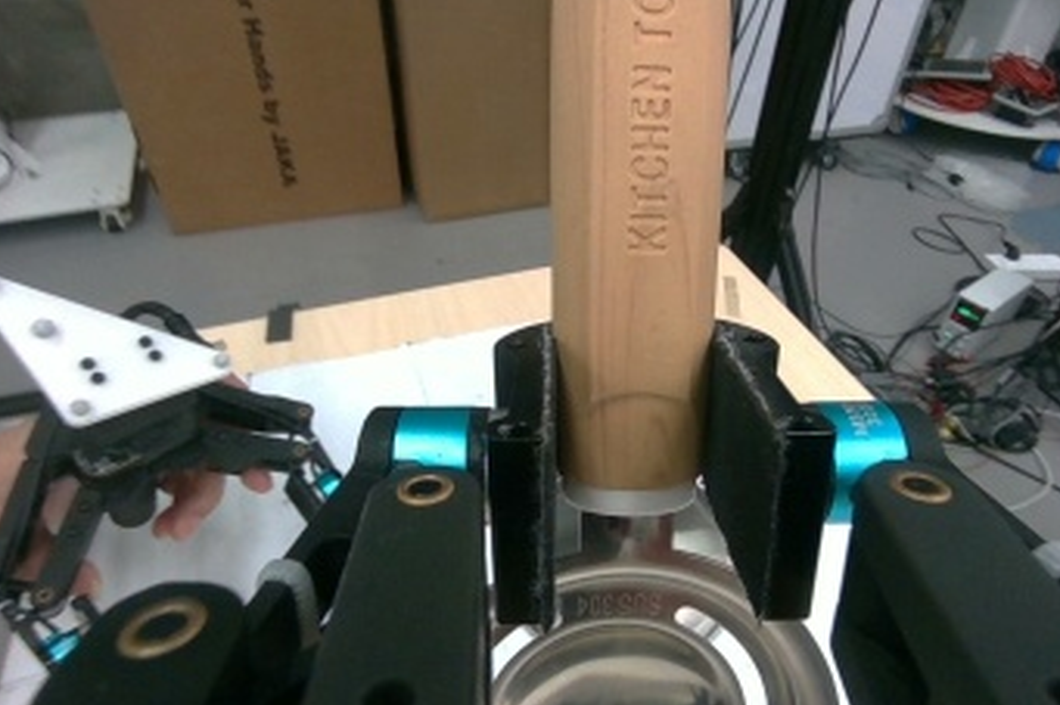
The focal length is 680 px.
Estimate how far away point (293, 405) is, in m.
0.34
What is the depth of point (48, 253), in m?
1.77
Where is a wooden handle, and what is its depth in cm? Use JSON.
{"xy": [638, 35], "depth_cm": 8.7}
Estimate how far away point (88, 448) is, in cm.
28.5
